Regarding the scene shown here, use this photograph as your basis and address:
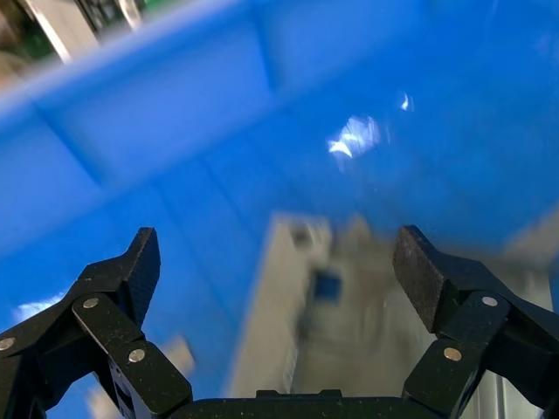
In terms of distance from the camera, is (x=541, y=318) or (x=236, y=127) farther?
(x=236, y=127)

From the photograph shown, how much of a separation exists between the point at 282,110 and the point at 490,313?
21.4 cm

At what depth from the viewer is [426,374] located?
8.0 centimetres

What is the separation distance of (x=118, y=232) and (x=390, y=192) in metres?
0.179

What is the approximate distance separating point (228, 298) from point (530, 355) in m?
0.150

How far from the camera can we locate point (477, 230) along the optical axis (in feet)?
0.736

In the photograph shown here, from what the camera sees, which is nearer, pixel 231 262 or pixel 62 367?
pixel 62 367

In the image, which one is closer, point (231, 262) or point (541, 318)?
point (541, 318)

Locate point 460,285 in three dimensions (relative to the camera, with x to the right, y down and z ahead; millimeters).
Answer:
(54, 23, 118)

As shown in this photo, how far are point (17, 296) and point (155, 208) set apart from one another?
104mm

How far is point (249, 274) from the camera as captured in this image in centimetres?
22.4

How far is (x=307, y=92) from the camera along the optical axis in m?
0.290

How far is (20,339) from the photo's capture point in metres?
0.090

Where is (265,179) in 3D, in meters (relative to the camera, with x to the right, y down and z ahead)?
(-0.010, -0.020, 0.257)

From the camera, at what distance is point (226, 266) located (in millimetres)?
227

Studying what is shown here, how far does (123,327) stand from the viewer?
0.093 meters

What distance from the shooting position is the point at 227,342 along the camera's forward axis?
204 millimetres

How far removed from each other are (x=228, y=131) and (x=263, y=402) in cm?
22.9

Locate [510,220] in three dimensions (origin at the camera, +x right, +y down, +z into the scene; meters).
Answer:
(0.130, 0.006, 0.225)

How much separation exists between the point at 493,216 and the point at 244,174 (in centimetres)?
15.3

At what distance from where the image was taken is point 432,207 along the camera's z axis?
0.235 metres
